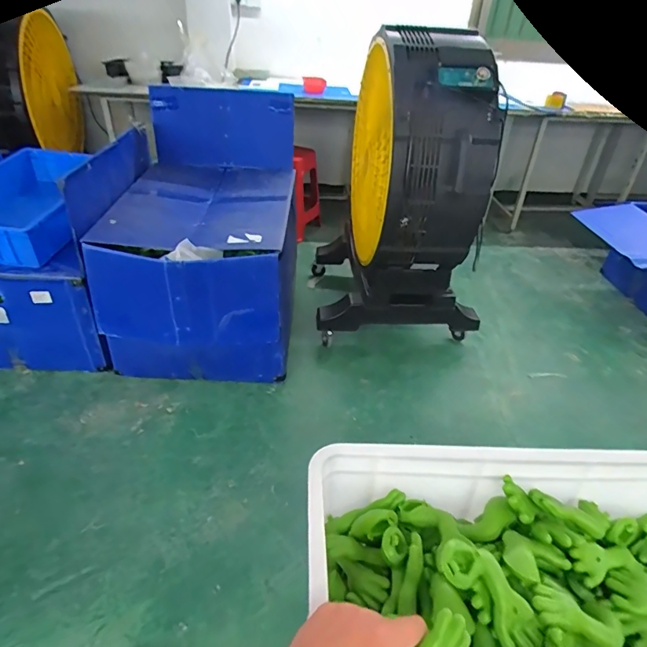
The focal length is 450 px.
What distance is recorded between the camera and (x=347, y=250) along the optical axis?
2.382 m

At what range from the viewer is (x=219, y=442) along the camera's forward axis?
4.814ft

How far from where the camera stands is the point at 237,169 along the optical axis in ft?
7.472

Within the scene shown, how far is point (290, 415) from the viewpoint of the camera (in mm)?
1610

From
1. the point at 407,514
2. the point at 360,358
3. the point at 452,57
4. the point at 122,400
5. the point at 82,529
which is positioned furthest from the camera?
the point at 360,358

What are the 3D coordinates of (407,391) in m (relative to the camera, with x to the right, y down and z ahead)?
(0.335, 0.272, 1.804)

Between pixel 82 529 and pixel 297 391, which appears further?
pixel 297 391

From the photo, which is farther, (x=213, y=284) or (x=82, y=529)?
(x=213, y=284)

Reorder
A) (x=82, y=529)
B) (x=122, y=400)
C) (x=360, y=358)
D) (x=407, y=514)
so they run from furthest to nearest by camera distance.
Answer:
(x=360, y=358), (x=122, y=400), (x=82, y=529), (x=407, y=514)

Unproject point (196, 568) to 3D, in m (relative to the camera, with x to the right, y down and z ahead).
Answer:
(-0.328, 0.632, 1.165)

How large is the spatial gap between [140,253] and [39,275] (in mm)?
394

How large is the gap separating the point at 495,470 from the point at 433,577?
157mm

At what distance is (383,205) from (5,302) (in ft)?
4.385

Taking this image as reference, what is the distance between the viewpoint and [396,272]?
1708mm

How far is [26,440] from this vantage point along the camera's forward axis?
146.3 centimetres

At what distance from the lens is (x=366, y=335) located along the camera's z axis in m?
1.880

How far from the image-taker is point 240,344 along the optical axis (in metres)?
1.557

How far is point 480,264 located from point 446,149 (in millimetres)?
1420

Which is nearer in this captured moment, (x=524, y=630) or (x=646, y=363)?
(x=524, y=630)

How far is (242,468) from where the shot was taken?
4.613 feet

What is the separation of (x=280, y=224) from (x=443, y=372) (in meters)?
0.886

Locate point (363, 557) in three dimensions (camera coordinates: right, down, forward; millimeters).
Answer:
(49, 286, 553)

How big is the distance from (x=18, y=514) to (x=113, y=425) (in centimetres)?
36.2
